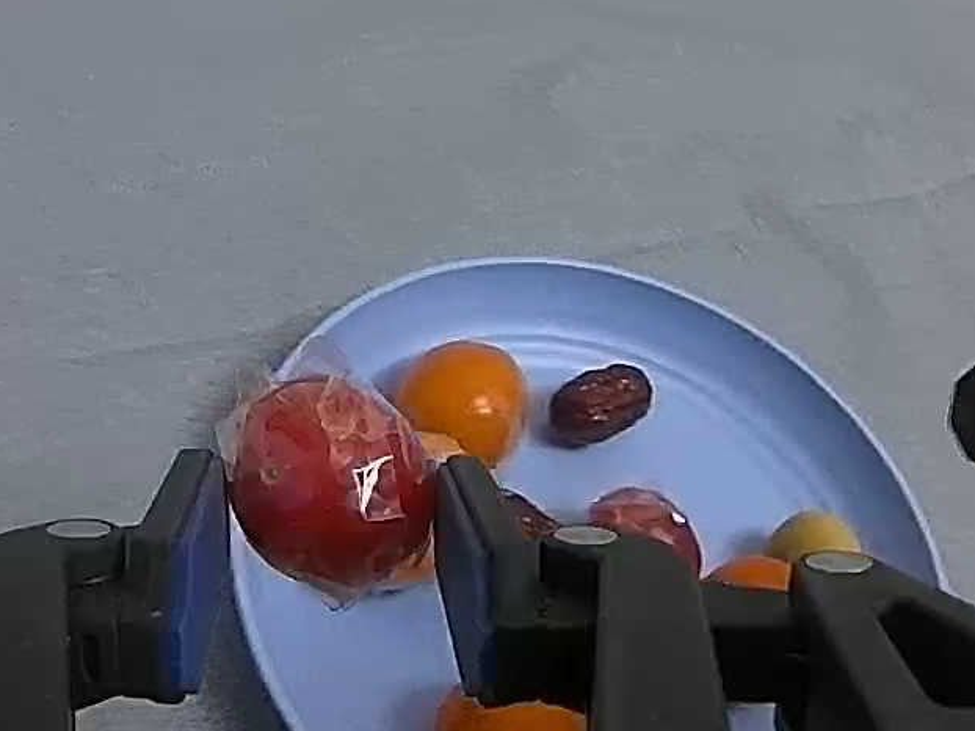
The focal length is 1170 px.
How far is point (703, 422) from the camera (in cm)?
34.1
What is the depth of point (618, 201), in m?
0.416
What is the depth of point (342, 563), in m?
0.144
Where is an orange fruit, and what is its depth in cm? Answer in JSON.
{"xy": [463, 394], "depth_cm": 29.7}
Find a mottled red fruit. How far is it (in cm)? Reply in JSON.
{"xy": [333, 479], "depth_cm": 14.7}
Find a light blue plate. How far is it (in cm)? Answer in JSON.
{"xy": [742, 436], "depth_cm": 34.0}
